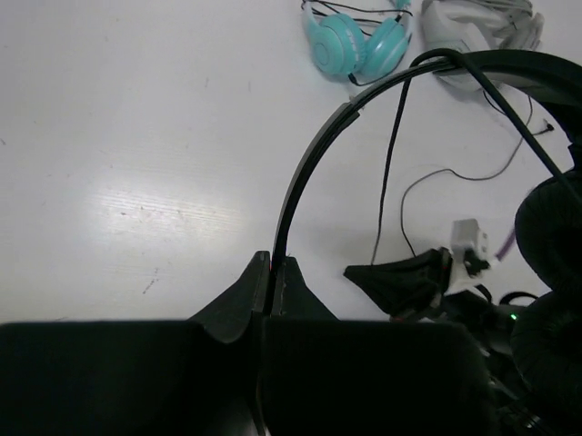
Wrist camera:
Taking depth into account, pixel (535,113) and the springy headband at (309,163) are 0.696 meters apart.
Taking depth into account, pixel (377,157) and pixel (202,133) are 0.277 meters apart.
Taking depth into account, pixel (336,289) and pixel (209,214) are 0.221 meters apart.
